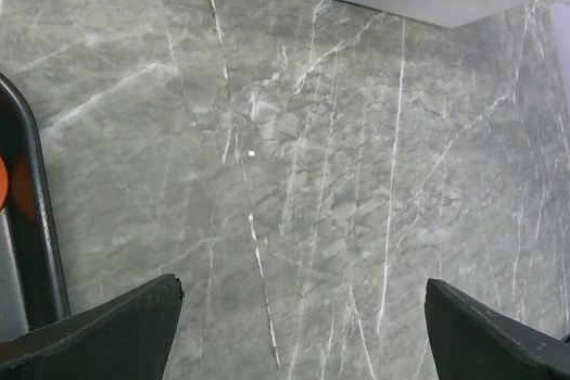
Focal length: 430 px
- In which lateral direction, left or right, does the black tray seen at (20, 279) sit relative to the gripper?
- left
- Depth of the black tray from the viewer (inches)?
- 7.9 inches
